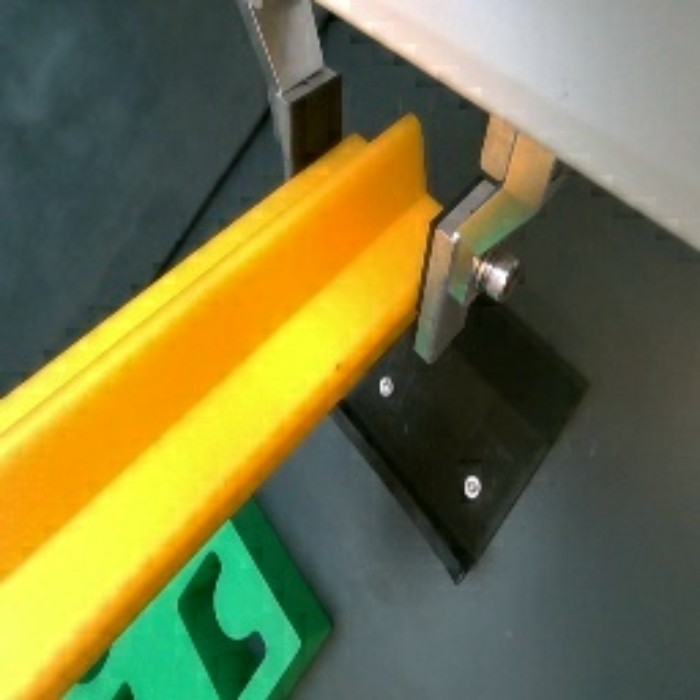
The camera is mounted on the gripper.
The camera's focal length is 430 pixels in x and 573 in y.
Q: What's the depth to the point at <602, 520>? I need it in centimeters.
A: 24.9 centimeters.
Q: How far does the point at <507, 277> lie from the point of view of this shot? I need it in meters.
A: 0.110 meters.
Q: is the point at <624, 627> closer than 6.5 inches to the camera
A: No.
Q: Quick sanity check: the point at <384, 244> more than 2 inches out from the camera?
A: Yes.
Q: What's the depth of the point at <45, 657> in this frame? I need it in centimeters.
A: 8.9 centimeters.
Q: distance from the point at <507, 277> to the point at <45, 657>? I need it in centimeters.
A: 12.4 centimeters.
